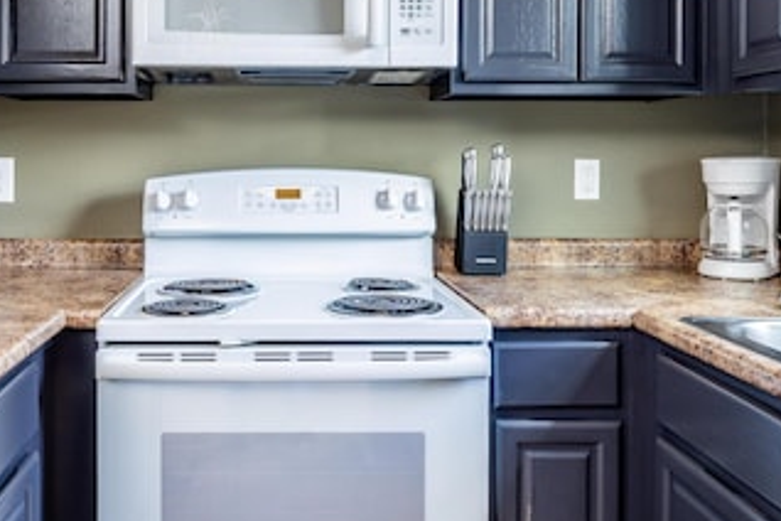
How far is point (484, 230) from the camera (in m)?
2.19
